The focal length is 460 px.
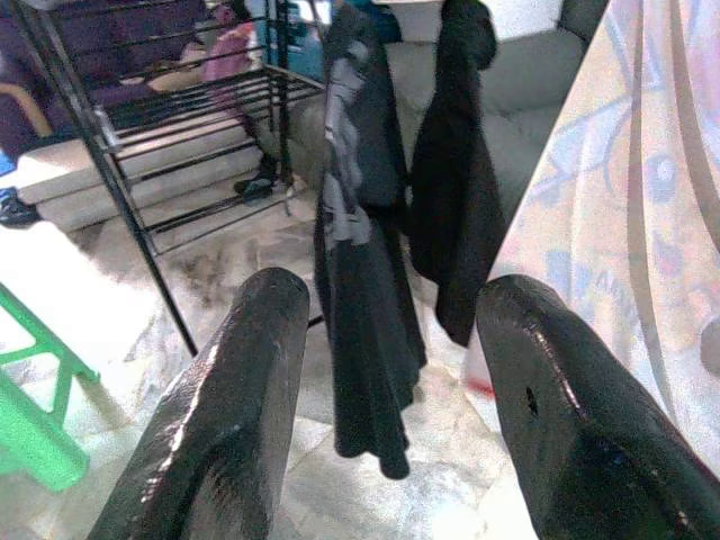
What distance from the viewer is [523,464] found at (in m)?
0.08

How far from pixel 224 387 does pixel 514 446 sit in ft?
0.19

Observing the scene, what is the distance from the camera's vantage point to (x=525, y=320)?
0.08m

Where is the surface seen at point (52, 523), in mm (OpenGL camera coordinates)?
(-557, -456, -806)

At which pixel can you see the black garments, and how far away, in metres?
(366,249), 0.474 metres

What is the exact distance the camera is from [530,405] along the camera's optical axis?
0.07 meters

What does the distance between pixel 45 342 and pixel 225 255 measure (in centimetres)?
55.2

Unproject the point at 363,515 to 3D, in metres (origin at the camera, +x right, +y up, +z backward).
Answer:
(-0.001, -0.416, -0.760)

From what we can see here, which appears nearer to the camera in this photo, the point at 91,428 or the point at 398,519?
the point at 398,519

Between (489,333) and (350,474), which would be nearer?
(489,333)

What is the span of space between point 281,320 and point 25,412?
0.93 meters

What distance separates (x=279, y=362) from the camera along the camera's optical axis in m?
0.07

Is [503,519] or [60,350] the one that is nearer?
[503,519]

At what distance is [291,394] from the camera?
8.2cm

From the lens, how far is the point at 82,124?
75.5 cm

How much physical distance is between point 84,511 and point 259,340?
0.99 metres

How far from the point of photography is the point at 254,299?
8.1 cm

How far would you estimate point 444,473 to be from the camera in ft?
2.63
